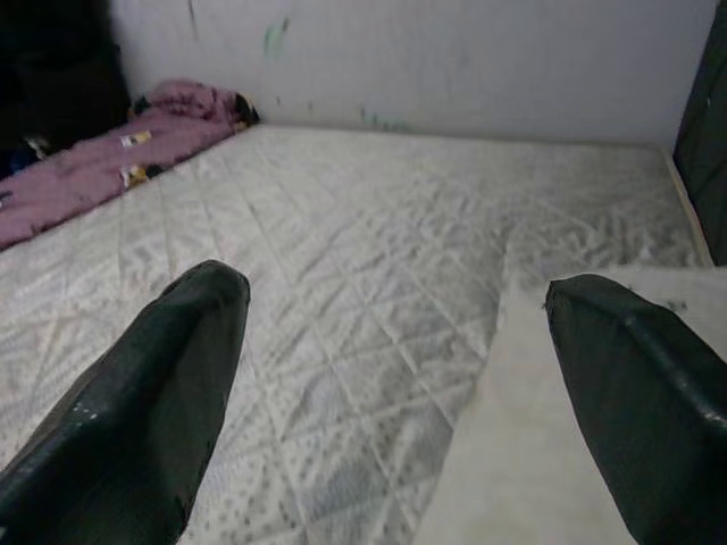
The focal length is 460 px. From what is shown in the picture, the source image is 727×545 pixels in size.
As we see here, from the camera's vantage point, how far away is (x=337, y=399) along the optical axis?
22.70 inches

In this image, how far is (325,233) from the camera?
92.1 centimetres

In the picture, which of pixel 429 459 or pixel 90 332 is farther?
pixel 90 332

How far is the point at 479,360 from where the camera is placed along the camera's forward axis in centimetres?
61.6

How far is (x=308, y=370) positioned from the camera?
2.026 feet

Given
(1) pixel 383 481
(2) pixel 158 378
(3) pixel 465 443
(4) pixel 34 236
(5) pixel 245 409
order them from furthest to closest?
(4) pixel 34 236 > (5) pixel 245 409 > (1) pixel 383 481 > (3) pixel 465 443 > (2) pixel 158 378

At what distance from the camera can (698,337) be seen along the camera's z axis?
0.232 feet

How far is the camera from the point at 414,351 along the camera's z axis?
0.636 m

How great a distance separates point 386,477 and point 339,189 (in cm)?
72.9

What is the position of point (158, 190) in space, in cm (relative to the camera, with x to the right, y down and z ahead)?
(-51.9, -19.8, 117.9)

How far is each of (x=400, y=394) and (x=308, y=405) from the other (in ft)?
0.374

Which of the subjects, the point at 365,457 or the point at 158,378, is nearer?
the point at 158,378

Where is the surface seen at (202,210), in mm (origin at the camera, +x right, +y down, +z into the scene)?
(-363, -130, 1052)

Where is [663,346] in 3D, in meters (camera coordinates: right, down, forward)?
(0.044, 0.012, 0.068)

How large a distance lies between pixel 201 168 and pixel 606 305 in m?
1.319

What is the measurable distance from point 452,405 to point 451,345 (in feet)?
0.332

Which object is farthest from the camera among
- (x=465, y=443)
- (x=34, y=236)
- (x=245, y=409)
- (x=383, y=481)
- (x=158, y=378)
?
(x=34, y=236)

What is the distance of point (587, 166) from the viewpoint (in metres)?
1.083

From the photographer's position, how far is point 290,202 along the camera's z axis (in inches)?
41.28

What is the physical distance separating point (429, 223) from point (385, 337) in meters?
0.342

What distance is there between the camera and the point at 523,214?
3.054 ft

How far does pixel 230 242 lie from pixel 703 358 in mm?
911

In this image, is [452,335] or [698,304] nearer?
[698,304]
